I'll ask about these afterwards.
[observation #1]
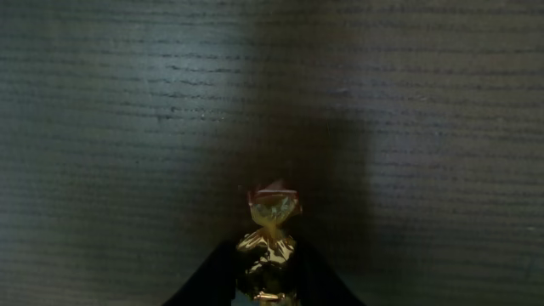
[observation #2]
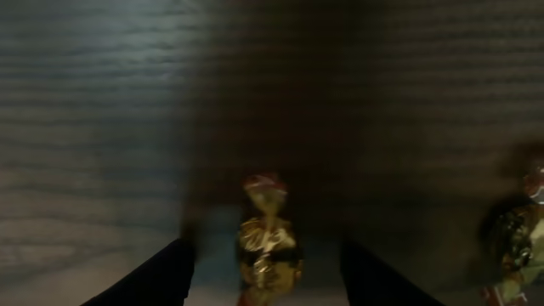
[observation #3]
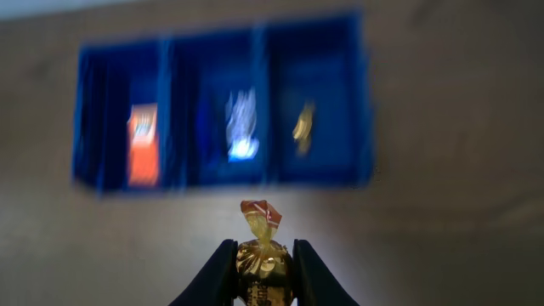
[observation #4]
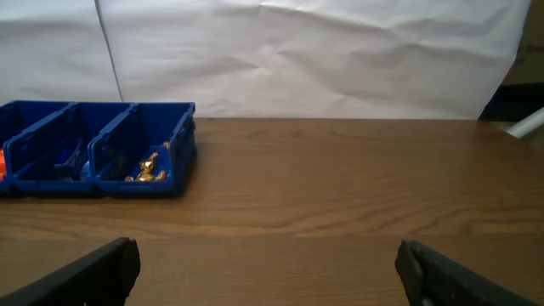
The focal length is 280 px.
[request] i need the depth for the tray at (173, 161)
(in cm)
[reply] I'd estimate 33.6 cm.
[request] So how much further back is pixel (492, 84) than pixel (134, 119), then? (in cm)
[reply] 12.3 cm, approximately.
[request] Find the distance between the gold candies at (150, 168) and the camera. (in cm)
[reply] Maybe 37.6 cm.
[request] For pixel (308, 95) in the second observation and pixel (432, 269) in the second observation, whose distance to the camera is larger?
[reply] Pixel (432, 269) in the second observation.
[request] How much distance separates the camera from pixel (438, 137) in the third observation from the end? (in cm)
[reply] Roughly 8.5 cm from the viewpoint.
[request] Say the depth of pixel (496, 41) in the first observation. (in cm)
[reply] About 7.8 cm.
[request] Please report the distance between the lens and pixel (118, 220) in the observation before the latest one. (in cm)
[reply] Roughly 32.9 cm.
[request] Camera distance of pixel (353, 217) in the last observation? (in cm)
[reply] Looks like 33.0 cm.
